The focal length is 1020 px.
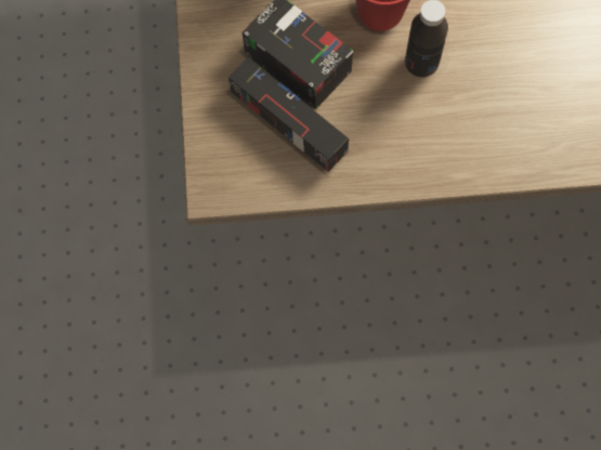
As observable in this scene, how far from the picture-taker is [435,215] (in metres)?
2.022

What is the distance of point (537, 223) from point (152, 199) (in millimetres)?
760

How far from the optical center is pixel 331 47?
4.511 feet

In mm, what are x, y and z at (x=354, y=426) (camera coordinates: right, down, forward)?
(101, 376, 1905)

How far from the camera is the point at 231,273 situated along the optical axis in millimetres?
1995

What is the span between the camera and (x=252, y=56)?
1.432 m

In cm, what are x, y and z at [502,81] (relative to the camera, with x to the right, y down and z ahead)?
(27.9, -19.8, 142.7)

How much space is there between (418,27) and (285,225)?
2.504 feet

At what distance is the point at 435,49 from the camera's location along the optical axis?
1.353m

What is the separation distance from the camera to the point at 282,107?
136.9 centimetres

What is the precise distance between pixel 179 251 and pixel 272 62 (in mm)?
705

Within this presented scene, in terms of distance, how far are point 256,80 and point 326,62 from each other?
98 mm

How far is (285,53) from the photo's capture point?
1.373 meters

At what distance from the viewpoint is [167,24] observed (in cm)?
215.5
